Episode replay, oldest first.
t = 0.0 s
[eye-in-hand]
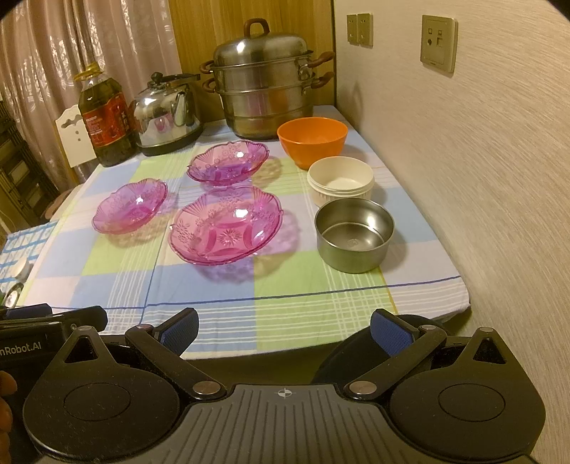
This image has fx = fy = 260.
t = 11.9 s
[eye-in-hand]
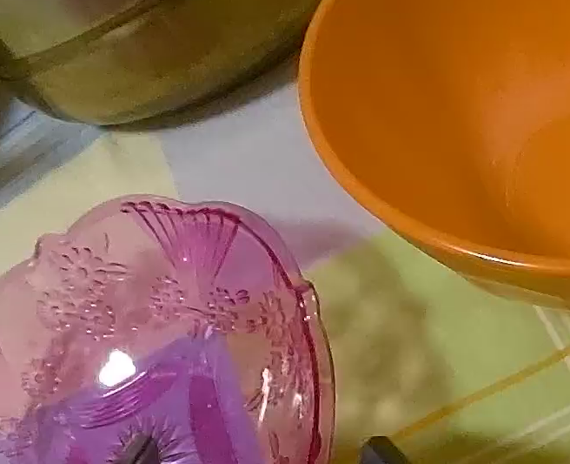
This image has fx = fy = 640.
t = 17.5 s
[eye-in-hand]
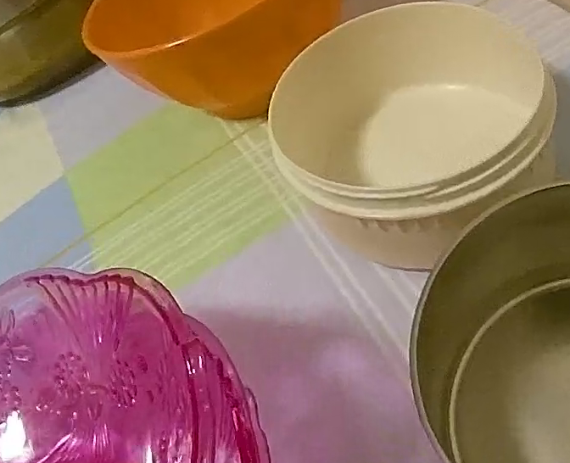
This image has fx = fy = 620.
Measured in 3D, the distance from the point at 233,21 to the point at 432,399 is 17.8 cm.
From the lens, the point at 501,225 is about 19.6 cm away.
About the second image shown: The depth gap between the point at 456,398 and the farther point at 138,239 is 4.3 cm.
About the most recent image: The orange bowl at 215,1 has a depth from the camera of 38.4 cm.
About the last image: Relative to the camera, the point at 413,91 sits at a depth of 30.4 cm.
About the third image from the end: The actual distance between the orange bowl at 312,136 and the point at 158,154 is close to 44.1 cm.
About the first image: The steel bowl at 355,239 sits 38.4 cm from the camera.
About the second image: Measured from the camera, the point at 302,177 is 25.4 cm away.
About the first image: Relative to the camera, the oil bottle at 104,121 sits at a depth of 59.6 cm.
